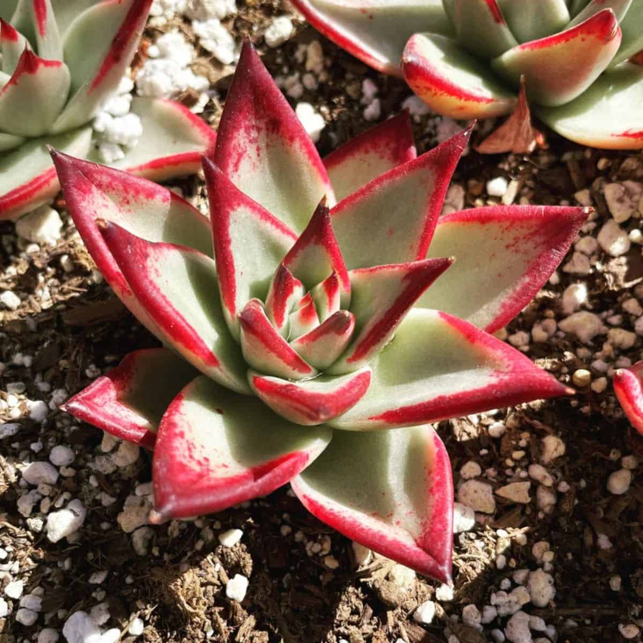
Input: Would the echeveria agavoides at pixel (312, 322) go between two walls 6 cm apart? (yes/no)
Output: no
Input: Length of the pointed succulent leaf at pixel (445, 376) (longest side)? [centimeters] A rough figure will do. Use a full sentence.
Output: Lengthwise, the pointed succulent leaf at pixel (445, 376) comes in at around 4 cm.
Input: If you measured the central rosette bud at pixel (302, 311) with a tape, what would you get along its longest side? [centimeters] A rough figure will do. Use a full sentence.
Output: Physically, the central rosette bud at pixel (302, 311) is about 3 cm in length.
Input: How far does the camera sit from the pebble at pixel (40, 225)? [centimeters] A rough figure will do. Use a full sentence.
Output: From the viewpoint of this photo, the pebble at pixel (40, 225) is 25 cm away.
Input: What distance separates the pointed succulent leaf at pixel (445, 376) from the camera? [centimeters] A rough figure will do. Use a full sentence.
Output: The camera is separated from the pointed succulent leaf at pixel (445, 376) by 20 cm.
